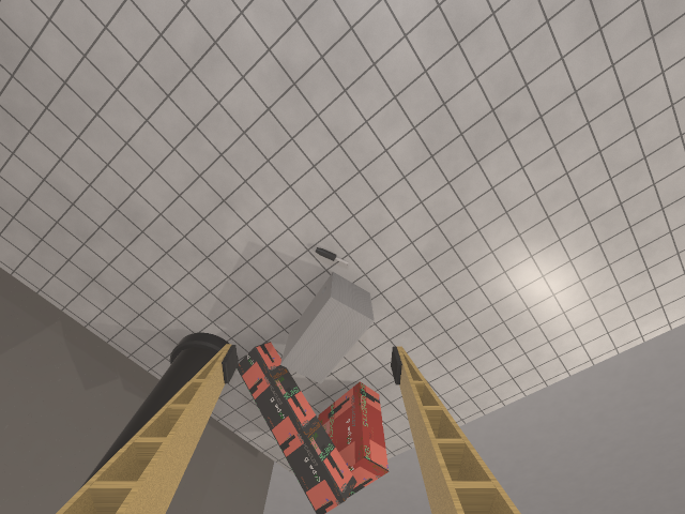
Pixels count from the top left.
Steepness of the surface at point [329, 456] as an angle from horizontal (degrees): 90
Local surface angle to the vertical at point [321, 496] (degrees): 53
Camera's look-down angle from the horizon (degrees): 66
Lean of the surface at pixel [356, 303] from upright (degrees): 0
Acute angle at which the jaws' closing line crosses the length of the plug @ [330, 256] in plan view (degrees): 24
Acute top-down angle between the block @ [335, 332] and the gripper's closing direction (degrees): 59
